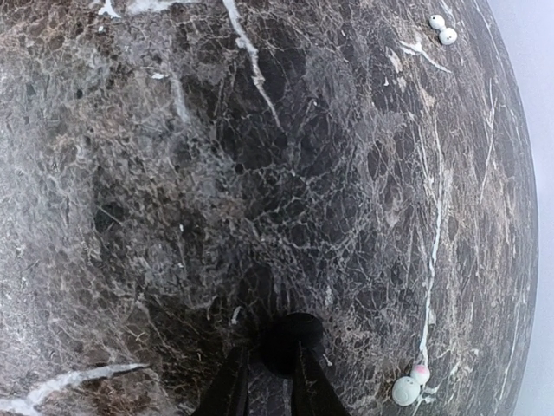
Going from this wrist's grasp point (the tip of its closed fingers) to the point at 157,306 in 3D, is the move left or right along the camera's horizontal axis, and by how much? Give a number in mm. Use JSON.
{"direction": "left", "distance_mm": 35}

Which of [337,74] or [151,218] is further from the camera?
[337,74]

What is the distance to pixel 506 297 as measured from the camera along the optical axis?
234 mm

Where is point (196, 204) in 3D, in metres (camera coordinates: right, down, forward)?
(-0.023, -0.001, 0.093)

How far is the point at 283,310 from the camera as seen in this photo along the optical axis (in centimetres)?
10.6

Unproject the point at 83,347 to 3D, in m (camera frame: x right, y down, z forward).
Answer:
(-0.057, 0.043, 0.072)

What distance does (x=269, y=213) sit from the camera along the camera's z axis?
105 mm

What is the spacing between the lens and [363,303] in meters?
0.12

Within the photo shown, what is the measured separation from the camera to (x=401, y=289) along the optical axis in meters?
0.14

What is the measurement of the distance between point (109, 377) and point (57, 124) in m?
0.08

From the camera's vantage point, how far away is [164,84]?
0.09 meters

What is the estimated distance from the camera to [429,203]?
0.507ft

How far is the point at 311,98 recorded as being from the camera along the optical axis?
117 mm

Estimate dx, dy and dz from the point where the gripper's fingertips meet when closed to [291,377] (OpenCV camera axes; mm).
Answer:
(8, 10, 4)

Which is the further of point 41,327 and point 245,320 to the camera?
point 245,320

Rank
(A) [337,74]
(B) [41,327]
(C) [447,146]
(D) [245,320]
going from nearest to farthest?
(B) [41,327]
(D) [245,320]
(A) [337,74]
(C) [447,146]

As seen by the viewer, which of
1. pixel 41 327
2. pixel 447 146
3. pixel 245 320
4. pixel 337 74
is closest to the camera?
pixel 41 327

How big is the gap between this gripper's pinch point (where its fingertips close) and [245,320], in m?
0.02

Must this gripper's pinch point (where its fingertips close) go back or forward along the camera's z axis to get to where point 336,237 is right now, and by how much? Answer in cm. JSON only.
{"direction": "forward", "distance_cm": 2.5}

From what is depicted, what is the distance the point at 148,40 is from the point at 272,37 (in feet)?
0.17

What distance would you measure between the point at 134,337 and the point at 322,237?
0.08 m

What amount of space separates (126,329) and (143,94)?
7.4cm

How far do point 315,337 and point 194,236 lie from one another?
0.188ft

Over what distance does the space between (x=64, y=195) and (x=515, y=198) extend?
38.3cm

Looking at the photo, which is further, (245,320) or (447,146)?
(447,146)

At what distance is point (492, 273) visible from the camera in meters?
0.21

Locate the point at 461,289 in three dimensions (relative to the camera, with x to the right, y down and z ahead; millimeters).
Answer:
(137, 58, 175)
